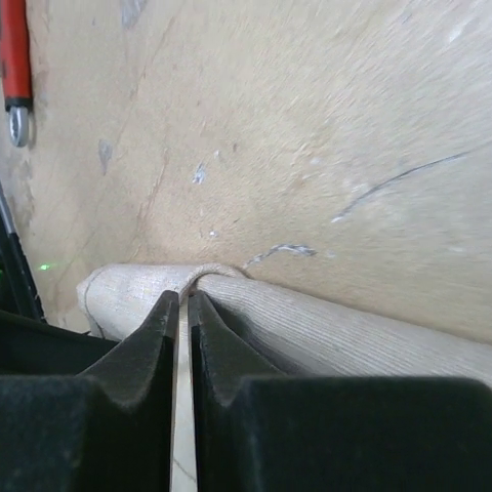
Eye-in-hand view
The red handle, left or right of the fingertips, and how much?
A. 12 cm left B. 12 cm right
A

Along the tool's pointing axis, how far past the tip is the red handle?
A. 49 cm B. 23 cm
B

